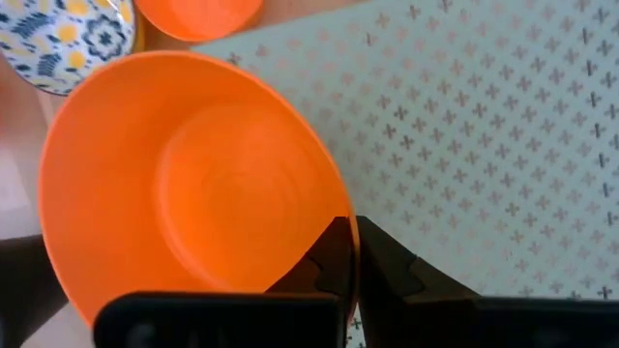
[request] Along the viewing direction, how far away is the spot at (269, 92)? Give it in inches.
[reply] 3.7 inches
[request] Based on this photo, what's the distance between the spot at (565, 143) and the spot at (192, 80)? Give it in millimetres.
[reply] 195 millimetres
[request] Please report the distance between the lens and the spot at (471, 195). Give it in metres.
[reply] 0.179 metres
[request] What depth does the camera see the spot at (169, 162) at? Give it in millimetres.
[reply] 144 millimetres
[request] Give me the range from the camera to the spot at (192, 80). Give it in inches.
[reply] 4.5 inches
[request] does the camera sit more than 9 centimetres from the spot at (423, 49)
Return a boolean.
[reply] True
